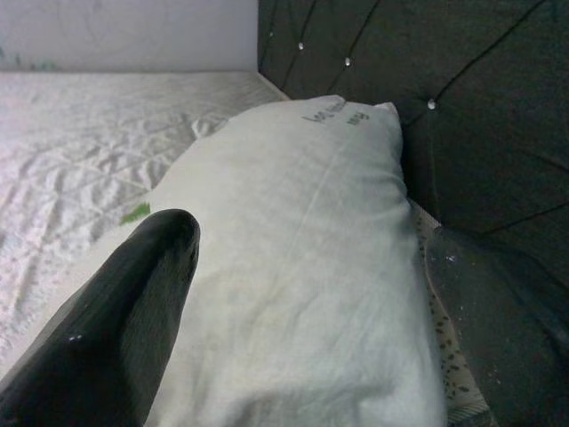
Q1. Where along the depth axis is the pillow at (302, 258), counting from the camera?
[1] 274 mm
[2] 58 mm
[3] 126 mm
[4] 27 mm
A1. [1]

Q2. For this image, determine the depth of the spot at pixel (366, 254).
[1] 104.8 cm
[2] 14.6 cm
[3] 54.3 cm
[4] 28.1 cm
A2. [4]

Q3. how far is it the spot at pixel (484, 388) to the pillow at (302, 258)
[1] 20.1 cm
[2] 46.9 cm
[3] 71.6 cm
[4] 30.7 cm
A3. [1]

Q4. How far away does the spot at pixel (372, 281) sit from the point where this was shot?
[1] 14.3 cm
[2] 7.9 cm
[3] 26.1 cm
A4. [3]

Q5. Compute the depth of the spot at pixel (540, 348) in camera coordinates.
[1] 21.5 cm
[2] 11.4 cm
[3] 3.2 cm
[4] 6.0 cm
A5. [4]

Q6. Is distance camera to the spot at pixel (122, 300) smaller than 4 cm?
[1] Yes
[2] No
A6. [2]

